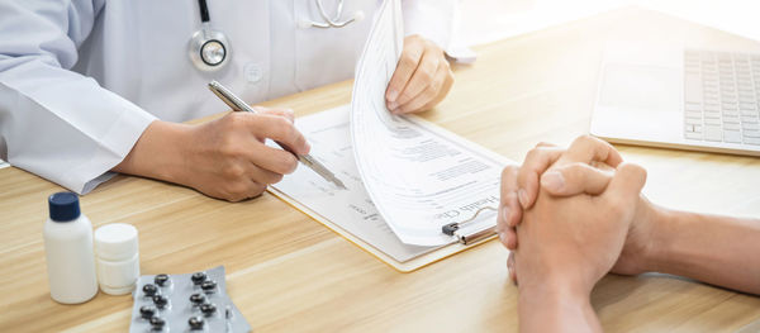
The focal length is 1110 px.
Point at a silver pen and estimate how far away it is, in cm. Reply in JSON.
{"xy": [248, 109], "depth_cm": 90.4}
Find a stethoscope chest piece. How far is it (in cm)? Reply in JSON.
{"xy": [209, 50], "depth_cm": 108.3}
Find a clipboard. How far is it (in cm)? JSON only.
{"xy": [435, 252], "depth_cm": 83.6}
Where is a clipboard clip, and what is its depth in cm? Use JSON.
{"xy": [470, 234], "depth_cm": 84.6}
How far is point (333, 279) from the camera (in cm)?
80.3
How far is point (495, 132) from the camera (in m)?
1.036
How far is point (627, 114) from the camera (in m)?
1.055
